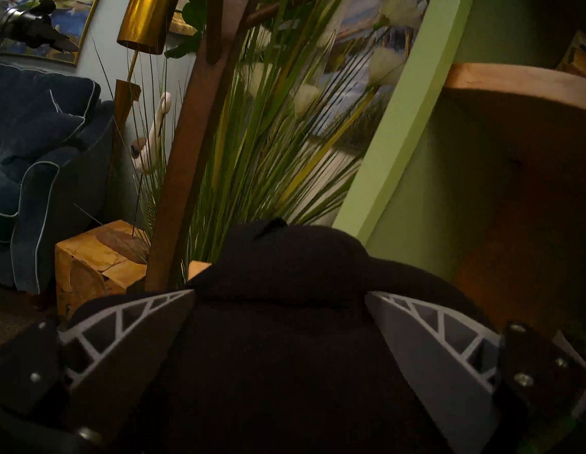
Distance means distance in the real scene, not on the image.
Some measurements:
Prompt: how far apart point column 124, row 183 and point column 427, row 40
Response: 1.477 metres

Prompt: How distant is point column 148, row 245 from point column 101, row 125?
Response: 0.734 metres

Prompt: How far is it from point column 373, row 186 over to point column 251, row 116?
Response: 0.398 metres

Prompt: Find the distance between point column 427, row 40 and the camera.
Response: 0.235 metres

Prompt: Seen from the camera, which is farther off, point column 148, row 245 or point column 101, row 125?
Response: point column 101, row 125

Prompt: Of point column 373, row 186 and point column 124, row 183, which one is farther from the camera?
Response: point column 124, row 183

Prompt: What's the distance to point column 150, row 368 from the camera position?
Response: 0.076 metres

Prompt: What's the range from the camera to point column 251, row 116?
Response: 0.556 metres

